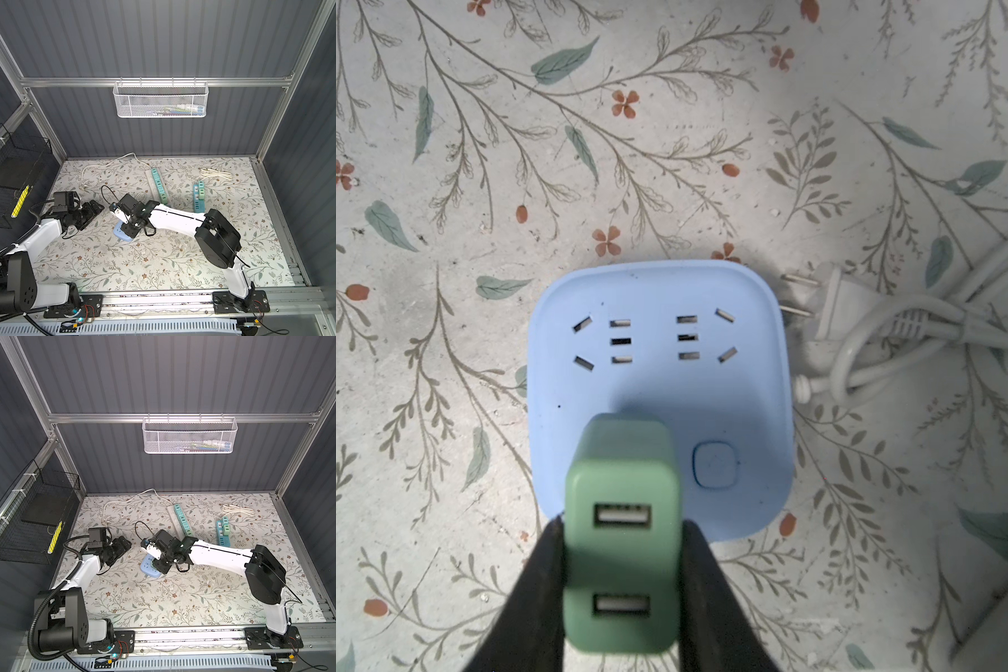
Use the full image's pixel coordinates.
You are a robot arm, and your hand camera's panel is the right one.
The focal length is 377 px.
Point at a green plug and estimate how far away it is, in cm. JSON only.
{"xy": [621, 483], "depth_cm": 8.0}
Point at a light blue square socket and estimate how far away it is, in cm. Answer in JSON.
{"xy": [664, 360], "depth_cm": 14.0}
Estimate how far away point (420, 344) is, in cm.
17.5
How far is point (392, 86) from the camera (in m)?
0.183
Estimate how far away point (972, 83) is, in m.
0.173
